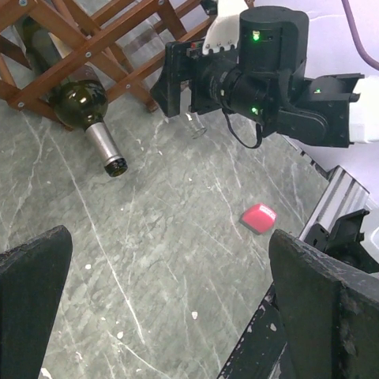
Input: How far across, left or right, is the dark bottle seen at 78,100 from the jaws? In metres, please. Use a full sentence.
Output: Lining my fingers up with the dark bottle seen at 78,100 takes a sideways move of 0.131 m to the left.
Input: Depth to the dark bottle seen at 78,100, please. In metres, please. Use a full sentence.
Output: The photo places the dark bottle seen at 78,100 at a depth of 0.436 m.
